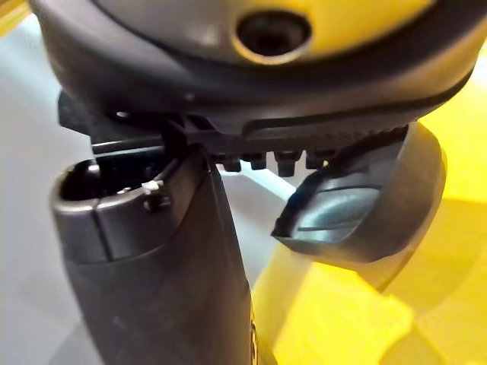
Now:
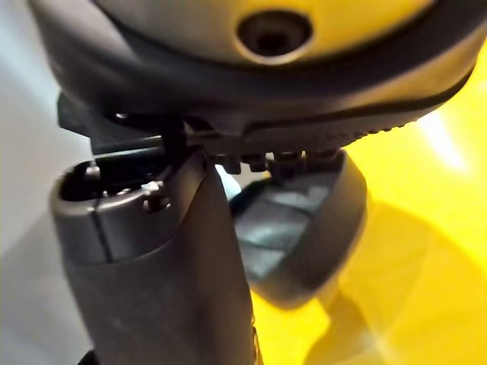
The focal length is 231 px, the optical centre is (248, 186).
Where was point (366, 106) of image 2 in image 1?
on the gripper
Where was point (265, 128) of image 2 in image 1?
on the gripper
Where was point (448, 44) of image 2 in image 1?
on the gripper
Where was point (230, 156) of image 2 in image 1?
on the gripper
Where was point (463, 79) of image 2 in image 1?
on the gripper
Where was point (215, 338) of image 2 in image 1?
on the gripper
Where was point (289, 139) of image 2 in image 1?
on the gripper
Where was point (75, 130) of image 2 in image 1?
on the gripper
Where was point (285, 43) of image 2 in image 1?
on the gripper
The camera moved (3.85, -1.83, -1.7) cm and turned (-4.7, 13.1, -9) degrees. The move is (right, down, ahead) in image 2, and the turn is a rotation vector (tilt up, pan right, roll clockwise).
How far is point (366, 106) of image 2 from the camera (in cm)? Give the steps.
Match in image 1: it moves with the camera, so can't triangulate
Depth ≈ 5.4 cm
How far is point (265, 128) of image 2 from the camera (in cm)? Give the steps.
Match in image 1: it moves with the camera, so can't triangulate
Depth ≈ 6.1 cm
